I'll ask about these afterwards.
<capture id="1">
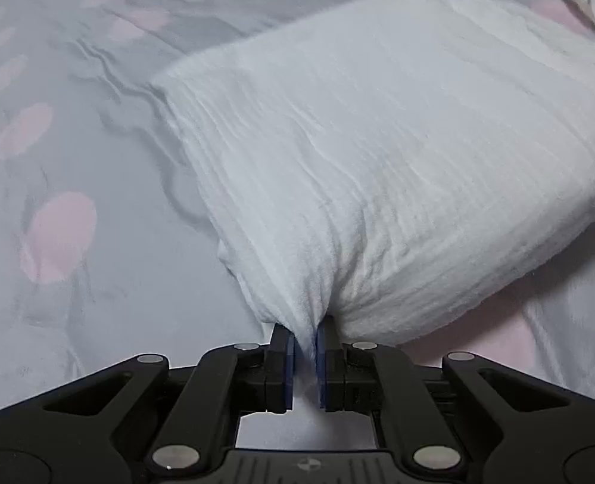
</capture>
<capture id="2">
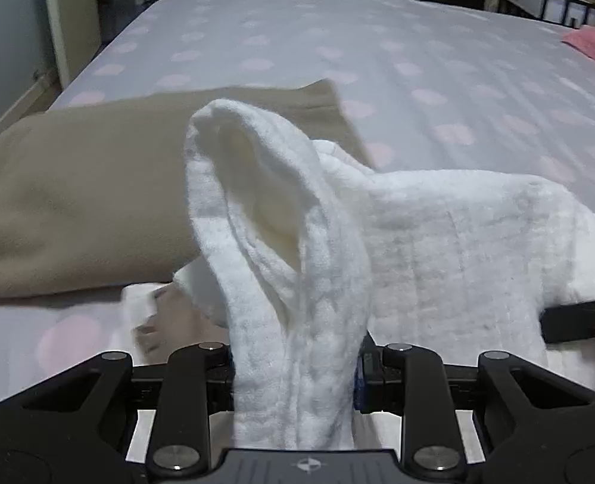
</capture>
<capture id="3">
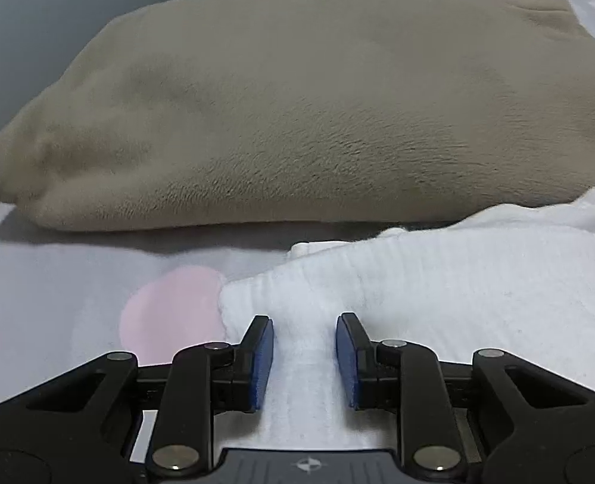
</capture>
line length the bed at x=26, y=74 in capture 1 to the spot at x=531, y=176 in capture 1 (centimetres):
51
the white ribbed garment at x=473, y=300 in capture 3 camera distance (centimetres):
15
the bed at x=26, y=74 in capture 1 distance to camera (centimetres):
42
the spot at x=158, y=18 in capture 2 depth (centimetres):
115
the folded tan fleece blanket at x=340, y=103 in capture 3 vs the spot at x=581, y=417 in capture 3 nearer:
spot at x=581, y=417 in capture 3
